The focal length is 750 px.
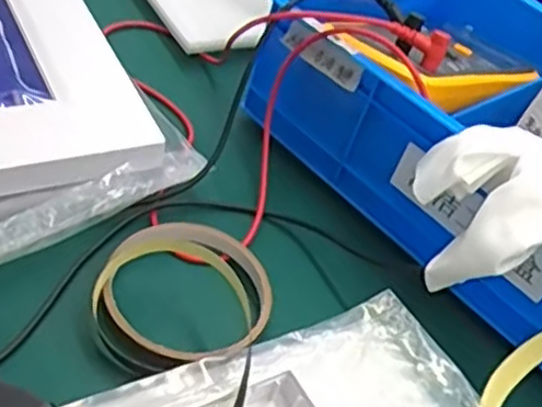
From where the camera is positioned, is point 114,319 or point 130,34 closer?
point 114,319

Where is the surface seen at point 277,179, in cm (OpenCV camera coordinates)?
(0.4, -1.6, 50.2)

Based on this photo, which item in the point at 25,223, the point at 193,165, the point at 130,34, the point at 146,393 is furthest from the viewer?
the point at 130,34

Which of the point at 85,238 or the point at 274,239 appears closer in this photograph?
the point at 85,238

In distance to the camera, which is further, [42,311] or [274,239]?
[274,239]

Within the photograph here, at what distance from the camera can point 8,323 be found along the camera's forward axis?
0.344 m

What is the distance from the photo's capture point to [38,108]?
1.405 ft

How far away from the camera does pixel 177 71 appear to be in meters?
0.524

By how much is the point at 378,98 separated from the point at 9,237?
0.681 feet

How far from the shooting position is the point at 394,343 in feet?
1.174

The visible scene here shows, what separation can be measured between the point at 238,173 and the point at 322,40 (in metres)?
0.096

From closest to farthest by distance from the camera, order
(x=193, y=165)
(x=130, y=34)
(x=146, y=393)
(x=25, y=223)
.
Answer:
1. (x=146, y=393)
2. (x=25, y=223)
3. (x=193, y=165)
4. (x=130, y=34)

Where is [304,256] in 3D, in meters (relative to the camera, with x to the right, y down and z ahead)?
(0.020, 0.031, 0.443)

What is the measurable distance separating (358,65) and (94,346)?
8.11 inches

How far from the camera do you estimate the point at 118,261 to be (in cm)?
36.6

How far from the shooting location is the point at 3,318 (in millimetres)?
344

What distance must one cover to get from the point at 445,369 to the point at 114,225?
182 mm

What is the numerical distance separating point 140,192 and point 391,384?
164mm

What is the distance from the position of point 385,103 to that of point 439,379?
15.2 cm

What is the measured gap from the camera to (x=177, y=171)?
42.9 centimetres

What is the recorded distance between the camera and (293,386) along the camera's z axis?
1.066ft

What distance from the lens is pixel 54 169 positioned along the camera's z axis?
1.297 ft

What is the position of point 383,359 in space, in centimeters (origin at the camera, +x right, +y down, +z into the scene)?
(5.1, 7.1, 35.1)
